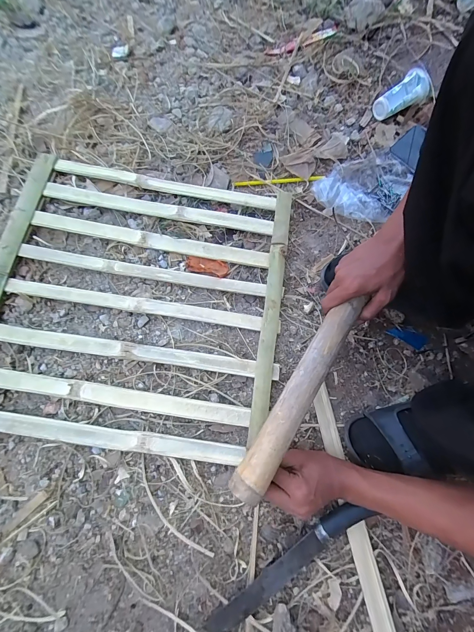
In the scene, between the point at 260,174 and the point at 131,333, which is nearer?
the point at 131,333

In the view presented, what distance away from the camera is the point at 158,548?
0.39 m

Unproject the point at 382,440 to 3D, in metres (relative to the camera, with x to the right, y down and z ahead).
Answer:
(0.209, 0.179, 0.401)

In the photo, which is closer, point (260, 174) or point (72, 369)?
point (72, 369)

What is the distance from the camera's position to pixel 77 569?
1.269ft

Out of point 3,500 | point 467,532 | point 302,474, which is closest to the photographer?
point 467,532

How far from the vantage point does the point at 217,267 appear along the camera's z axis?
51.1cm

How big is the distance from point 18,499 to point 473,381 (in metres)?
0.73

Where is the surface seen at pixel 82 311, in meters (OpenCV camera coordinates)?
(-0.269, -0.008, 0.487)

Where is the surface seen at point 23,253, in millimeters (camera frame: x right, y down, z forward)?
(-371, -109, 486)

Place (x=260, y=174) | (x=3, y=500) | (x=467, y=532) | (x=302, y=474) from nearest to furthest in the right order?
(x=467, y=532) → (x=302, y=474) → (x=3, y=500) → (x=260, y=174)

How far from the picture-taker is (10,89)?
0.62 metres

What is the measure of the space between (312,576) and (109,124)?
2.906ft

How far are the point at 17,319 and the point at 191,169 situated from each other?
1.399 feet

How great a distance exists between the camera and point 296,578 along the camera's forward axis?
1.270 ft

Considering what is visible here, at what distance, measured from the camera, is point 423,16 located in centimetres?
73.6

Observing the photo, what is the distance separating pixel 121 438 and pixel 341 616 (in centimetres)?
38.3

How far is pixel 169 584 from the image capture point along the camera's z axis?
0.38m

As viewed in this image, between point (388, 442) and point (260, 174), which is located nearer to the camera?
point (388, 442)

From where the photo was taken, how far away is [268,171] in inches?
23.19

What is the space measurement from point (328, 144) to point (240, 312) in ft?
1.43

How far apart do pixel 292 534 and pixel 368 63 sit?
1006 millimetres

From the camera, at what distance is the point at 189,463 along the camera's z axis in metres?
0.42
